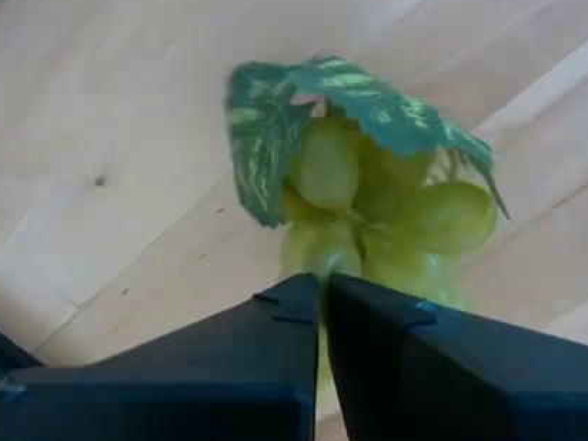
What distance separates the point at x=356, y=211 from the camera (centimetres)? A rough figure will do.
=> 12
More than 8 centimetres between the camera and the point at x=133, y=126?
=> Yes
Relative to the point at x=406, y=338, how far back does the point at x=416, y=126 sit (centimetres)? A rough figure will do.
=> 5
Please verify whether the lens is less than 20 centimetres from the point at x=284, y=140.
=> Yes
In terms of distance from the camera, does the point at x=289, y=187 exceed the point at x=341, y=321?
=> Yes
